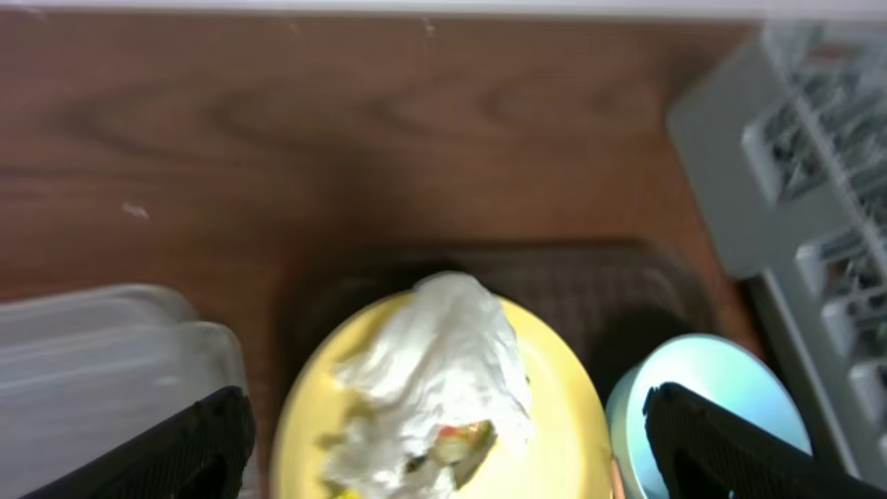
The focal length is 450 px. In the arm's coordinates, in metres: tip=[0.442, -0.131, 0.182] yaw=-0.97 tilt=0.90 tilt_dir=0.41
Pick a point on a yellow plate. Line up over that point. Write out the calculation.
Yellow plate: pixel (561, 471)
Spot straight below the gripper: (372, 434)
Error right in the picture ≈ 0.116 m
Error up in the picture ≈ -0.018 m
Picture right, in the arm's axes = (cos(yaw), sin(yaw)) = (cos(-0.97), sin(-0.97)) = (0.565, -0.825)
Picture up, in the arm's axes = (-sin(yaw), cos(yaw)) = (0.825, 0.565)
Move = error right × picture right + error up × picture up = 0.116 × (0.565, -0.825) + (-0.018) × (0.825, 0.565) = (0.051, -0.106) m
Goal = tip + move = (0.442, -0.131) + (0.051, -0.106) = (0.493, -0.237) m
Distance to move = √(0.051² + (-0.106)²) = 0.118 m
Lined up already (within 0.02 m)? 0.118 ≥ 0.02, so no
